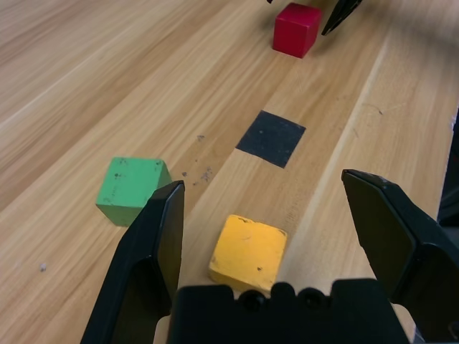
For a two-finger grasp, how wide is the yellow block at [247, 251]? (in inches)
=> 1.6 in
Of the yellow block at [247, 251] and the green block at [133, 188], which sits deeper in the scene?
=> The green block
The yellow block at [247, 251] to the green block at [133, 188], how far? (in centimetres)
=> 9.0 cm
